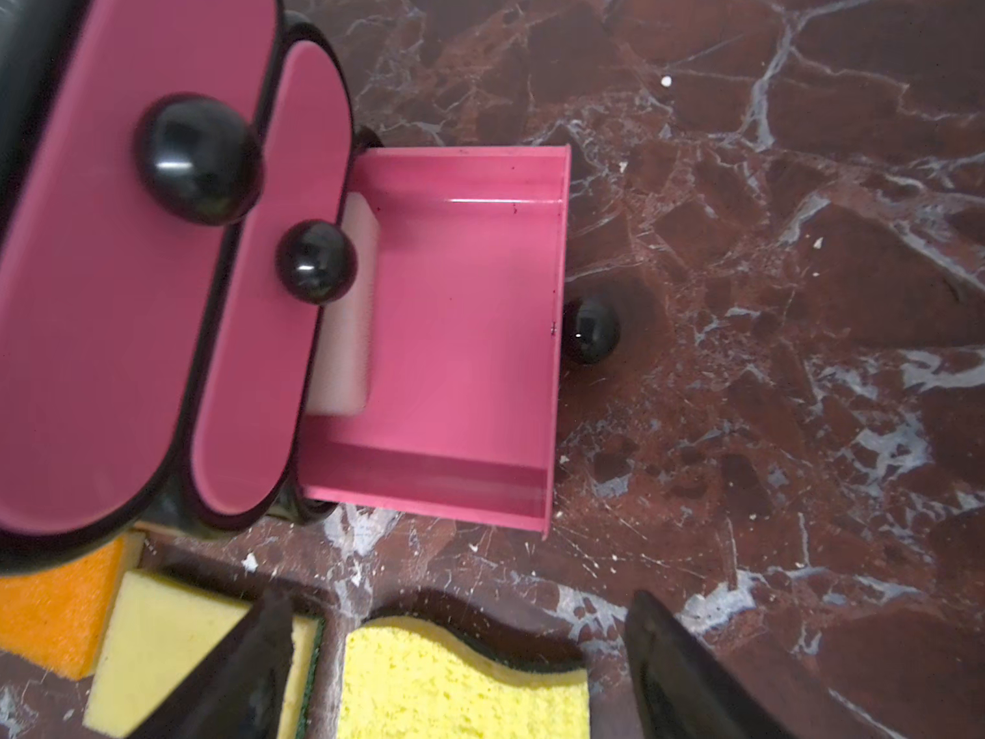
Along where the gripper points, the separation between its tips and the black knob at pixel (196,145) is 5.5 cm.
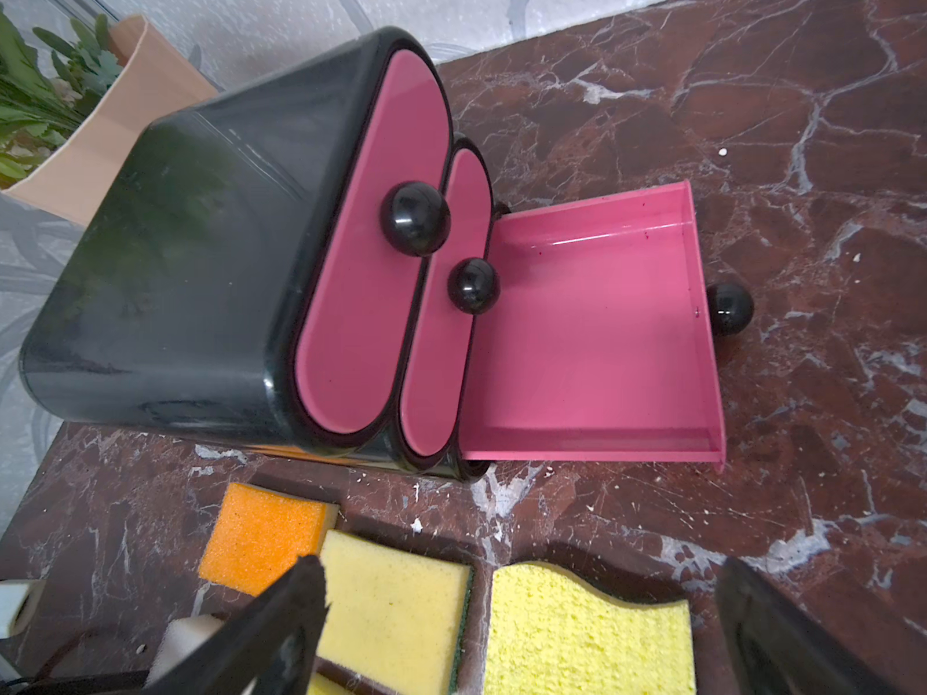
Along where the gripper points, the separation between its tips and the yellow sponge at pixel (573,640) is 6.0 cm.
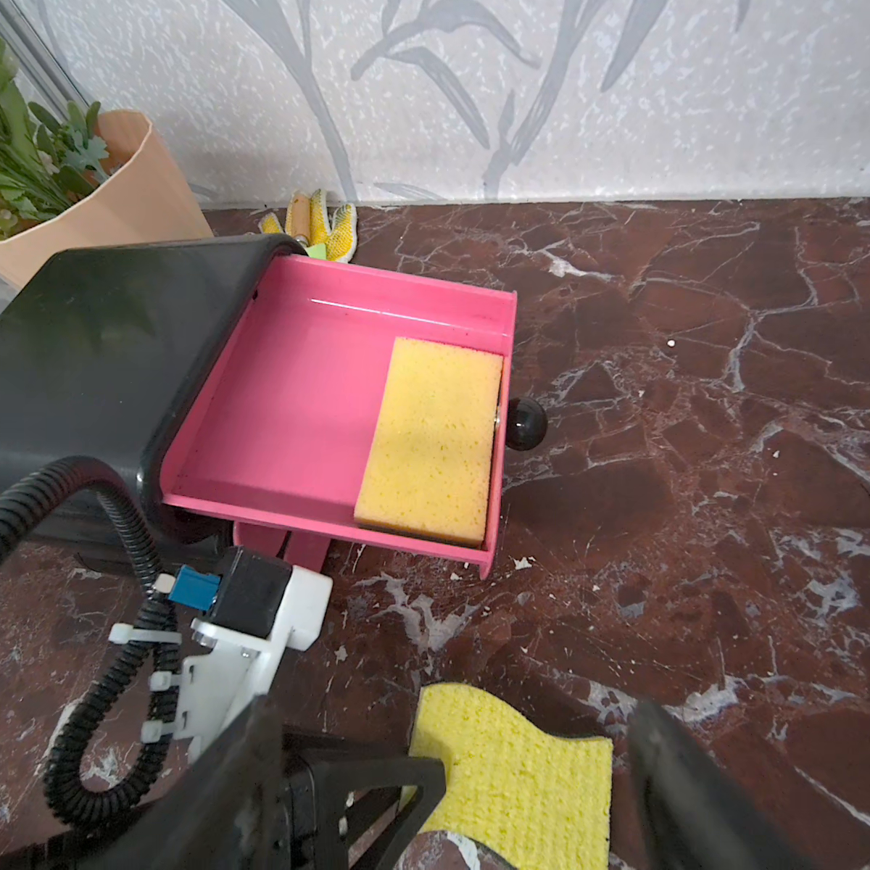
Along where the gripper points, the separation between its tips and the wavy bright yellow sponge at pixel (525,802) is 9.1 cm.
